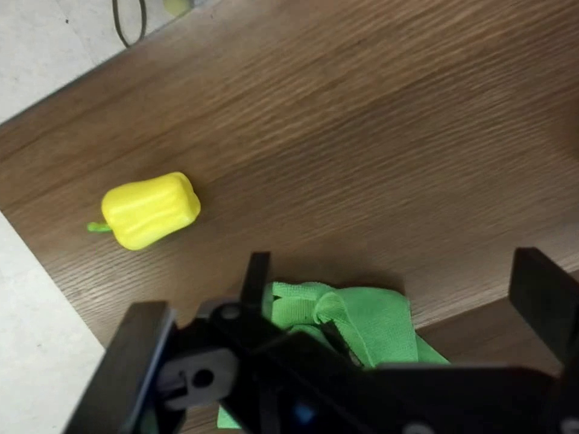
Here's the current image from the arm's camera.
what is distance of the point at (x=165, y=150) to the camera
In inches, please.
roughly 13.0in
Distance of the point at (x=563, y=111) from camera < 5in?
nope
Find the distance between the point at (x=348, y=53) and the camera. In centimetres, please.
roughly 28.7cm
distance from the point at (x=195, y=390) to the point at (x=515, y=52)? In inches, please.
roughly 10.7in
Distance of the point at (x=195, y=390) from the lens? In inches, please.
roughly 4.5in
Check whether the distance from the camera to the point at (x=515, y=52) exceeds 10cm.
yep
